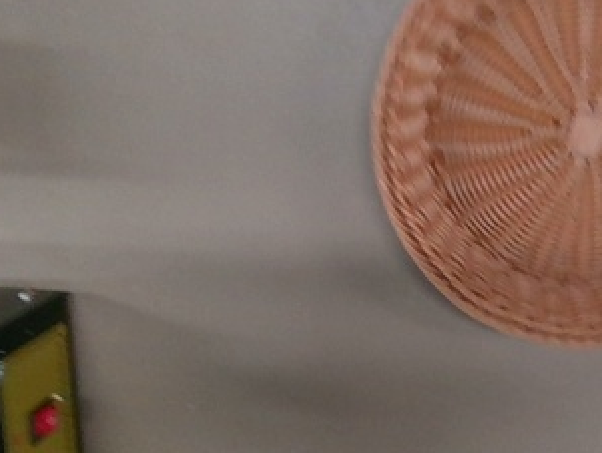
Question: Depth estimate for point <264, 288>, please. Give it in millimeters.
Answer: It's about 609 mm away.

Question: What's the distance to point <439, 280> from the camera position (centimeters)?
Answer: I'd estimate 52.7 cm.

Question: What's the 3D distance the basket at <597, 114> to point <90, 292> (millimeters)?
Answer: I'd say 407 mm.

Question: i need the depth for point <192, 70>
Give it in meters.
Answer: About 0.591 m from the camera.

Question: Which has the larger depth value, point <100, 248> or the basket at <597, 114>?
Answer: That would be point <100, 248>.

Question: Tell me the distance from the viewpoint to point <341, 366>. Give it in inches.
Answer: It's 23.9 in away.

